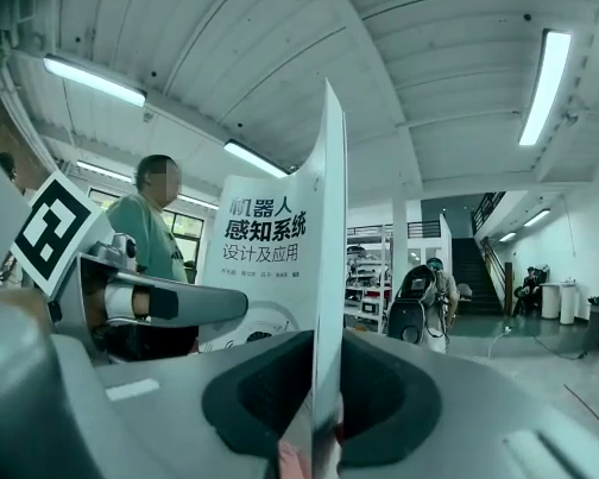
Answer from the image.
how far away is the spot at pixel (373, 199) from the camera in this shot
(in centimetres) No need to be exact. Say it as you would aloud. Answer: Three hundred twelve centimetres
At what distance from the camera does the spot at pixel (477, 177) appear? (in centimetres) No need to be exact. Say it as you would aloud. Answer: One hundred ninety-one centimetres
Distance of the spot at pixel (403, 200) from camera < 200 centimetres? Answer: No
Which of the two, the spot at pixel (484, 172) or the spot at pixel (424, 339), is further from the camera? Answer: The spot at pixel (484, 172)
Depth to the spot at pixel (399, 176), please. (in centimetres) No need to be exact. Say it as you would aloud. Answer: Two hundred fifty-two centimetres
